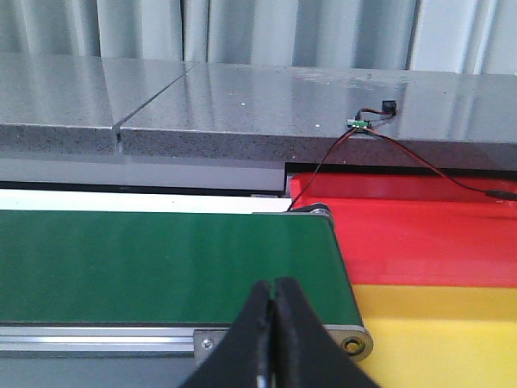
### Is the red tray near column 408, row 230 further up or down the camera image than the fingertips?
up

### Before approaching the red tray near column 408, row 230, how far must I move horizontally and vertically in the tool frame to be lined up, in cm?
right: 16.0 cm, then down: 15.0 cm

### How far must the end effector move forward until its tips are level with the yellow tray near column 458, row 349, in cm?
18.6 cm

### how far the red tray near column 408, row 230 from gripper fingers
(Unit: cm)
43.6 cm

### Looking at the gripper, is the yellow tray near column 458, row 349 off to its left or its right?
right

